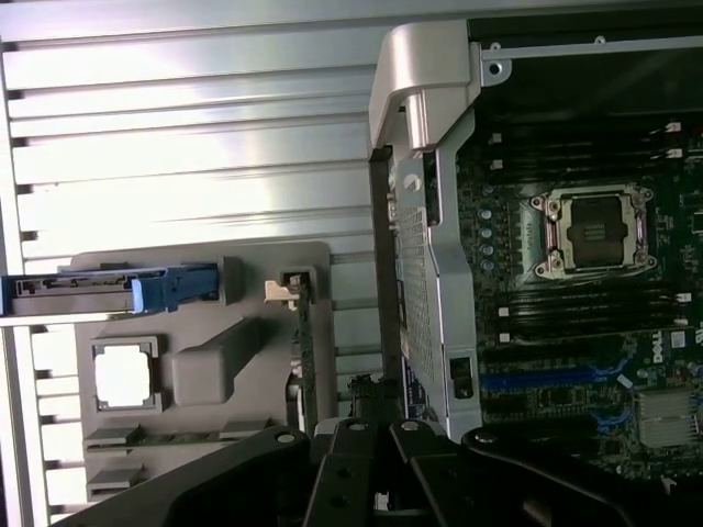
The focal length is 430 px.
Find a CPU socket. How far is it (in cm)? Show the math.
Location: (594, 224)
Endpoints: (545, 235), (645, 229)
Size in the image = √((645 - 545)² + (235 - 229)²) = 100 px
Physical size ≈ 8.4 cm
Distance from the camera = focal length · physical size / size in the image = 430 · 8.4 / 100 = 36.1 cm
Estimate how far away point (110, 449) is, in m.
0.34
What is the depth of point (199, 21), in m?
0.36
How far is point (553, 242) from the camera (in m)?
0.35
